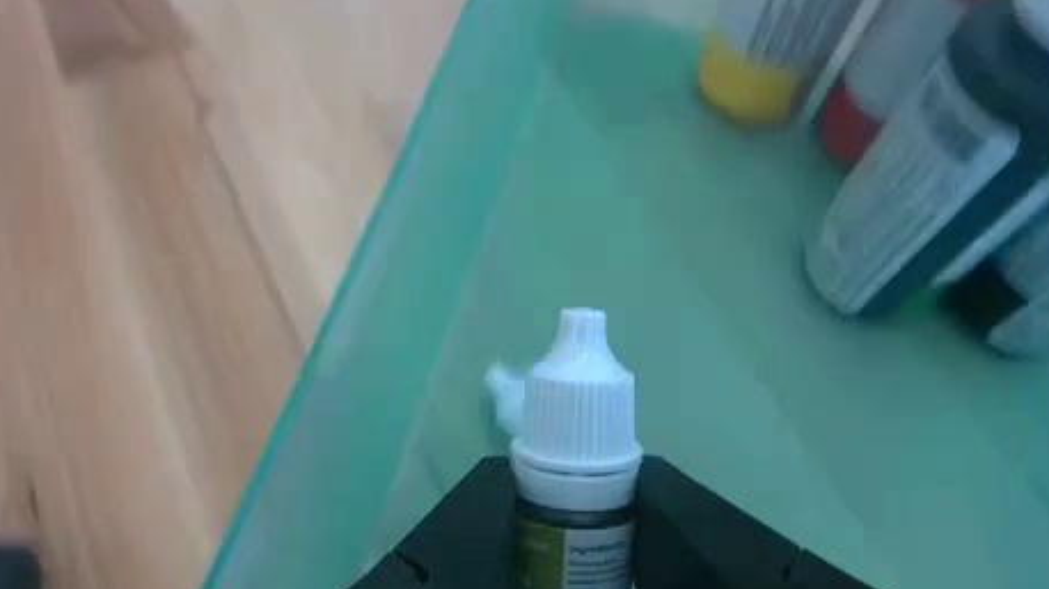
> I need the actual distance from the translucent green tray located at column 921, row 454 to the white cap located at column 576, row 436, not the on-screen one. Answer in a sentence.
The distance of the translucent green tray located at column 921, row 454 from the white cap located at column 576, row 436 is about 0.123 metres.
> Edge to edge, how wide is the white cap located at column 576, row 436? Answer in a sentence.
To fit around the white cap located at column 576, row 436, the fingers should spread 0.014 metres.
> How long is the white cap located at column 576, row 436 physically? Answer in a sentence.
The physical length of the white cap located at column 576, row 436 comes to roughly 0.022 metres.
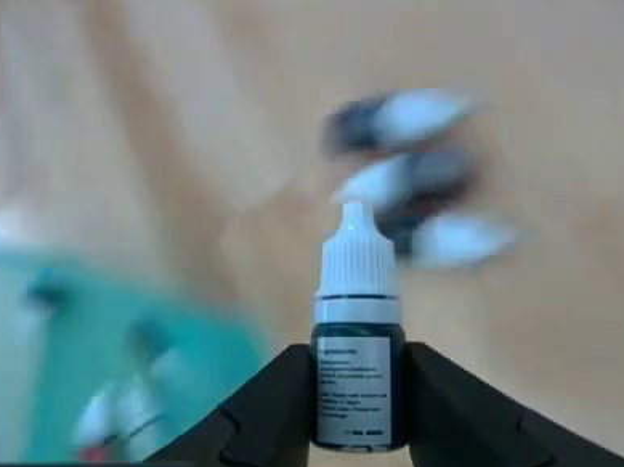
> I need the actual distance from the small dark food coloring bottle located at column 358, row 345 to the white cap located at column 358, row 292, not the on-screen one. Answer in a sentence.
The distance of the small dark food coloring bottle located at column 358, row 345 from the white cap located at column 358, row 292 is about 0.010 metres.
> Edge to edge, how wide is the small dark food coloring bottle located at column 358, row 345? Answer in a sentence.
To fit around the small dark food coloring bottle located at column 358, row 345, the fingers should spread 0.016 metres.
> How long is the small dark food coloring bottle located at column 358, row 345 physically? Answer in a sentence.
The physical length of the small dark food coloring bottle located at column 358, row 345 comes to roughly 0.049 metres.
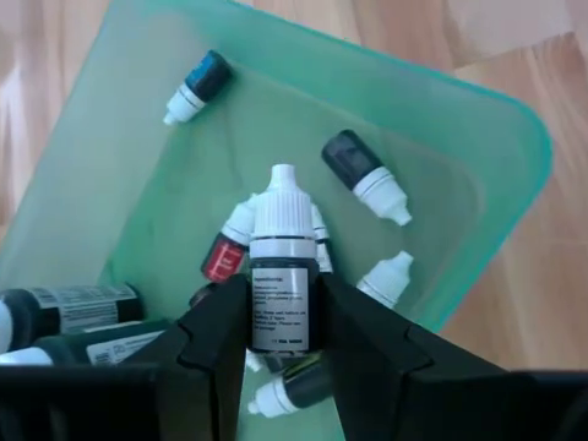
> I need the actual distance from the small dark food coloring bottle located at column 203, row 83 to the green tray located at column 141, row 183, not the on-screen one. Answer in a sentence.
The distance of the small dark food coloring bottle located at column 203, row 83 from the green tray located at column 141, row 183 is about 0.074 metres.
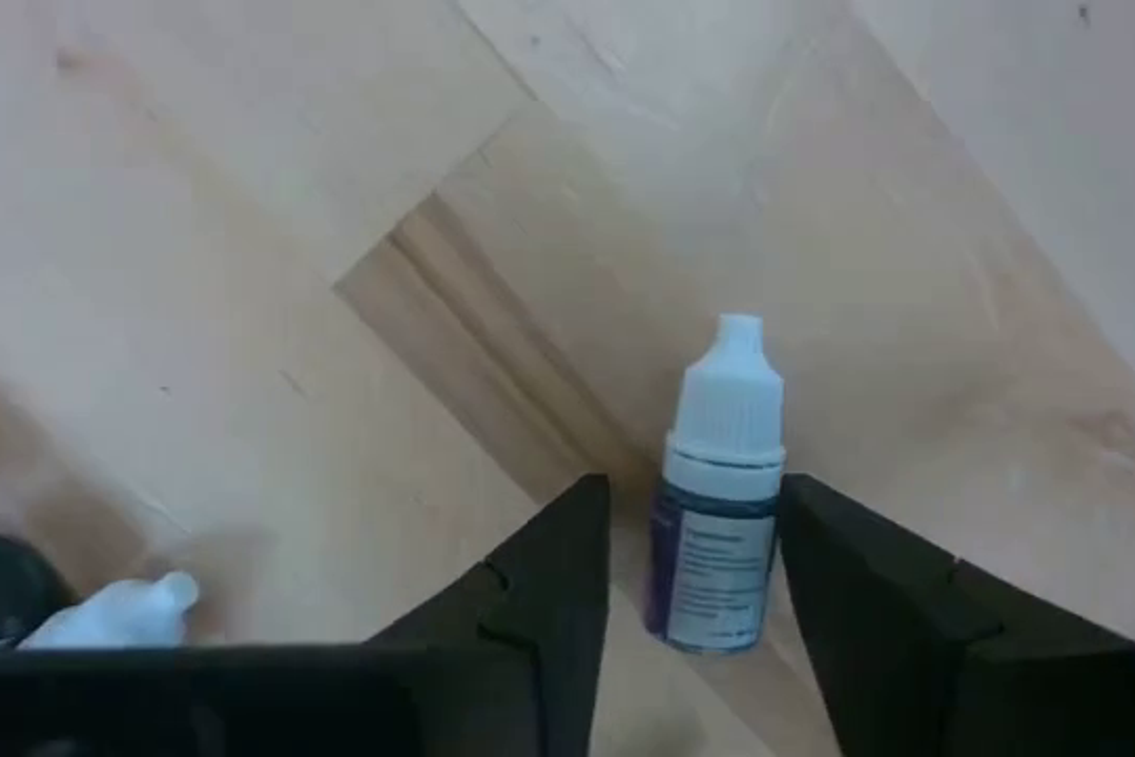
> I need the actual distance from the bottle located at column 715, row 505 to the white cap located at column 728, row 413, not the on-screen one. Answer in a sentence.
The distance of the bottle located at column 715, row 505 from the white cap located at column 728, row 413 is about 0.013 metres.
